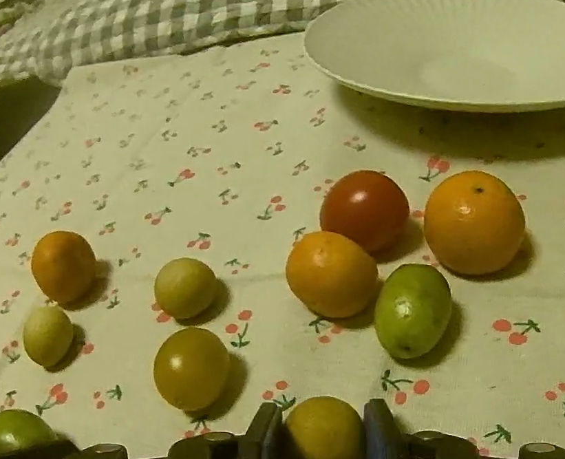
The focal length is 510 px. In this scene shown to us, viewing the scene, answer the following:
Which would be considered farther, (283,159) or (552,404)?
(283,159)

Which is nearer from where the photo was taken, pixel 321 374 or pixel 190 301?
pixel 321 374

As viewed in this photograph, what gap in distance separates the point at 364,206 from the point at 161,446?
0.123 m

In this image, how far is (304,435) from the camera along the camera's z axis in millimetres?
123

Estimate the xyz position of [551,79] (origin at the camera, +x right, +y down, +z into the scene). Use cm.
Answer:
(16.8, -10.0, 28.6)

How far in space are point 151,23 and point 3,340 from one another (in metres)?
0.369

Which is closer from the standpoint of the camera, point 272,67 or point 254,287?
point 254,287

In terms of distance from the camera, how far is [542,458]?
0.077 m

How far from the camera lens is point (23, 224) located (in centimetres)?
32.6

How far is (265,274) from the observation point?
0.746 ft

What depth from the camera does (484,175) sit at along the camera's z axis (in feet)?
0.639

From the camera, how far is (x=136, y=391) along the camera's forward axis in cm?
19.8

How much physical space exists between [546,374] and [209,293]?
0.138m

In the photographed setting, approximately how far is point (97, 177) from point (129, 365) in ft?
0.587

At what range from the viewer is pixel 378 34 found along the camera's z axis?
1.136ft

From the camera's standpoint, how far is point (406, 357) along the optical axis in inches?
6.65

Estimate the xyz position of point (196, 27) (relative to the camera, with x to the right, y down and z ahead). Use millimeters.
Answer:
(-86, -199, 474)
